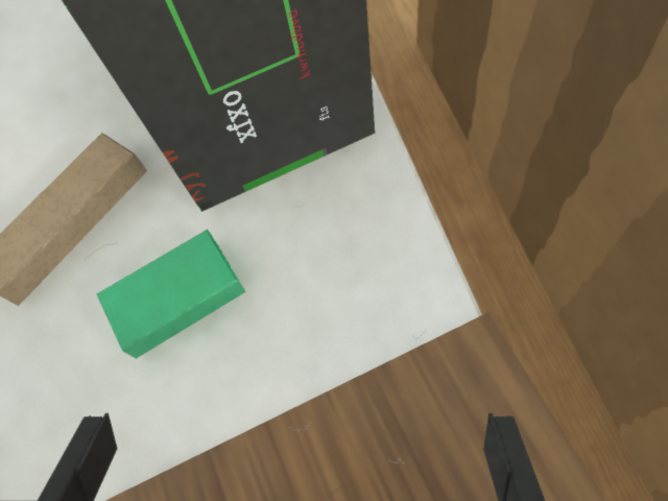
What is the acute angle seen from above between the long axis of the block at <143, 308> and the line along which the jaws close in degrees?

32

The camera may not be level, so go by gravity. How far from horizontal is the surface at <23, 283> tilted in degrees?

90

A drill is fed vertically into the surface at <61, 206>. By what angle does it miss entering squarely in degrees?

0

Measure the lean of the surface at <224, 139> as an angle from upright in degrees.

0

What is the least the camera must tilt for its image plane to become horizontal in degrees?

25

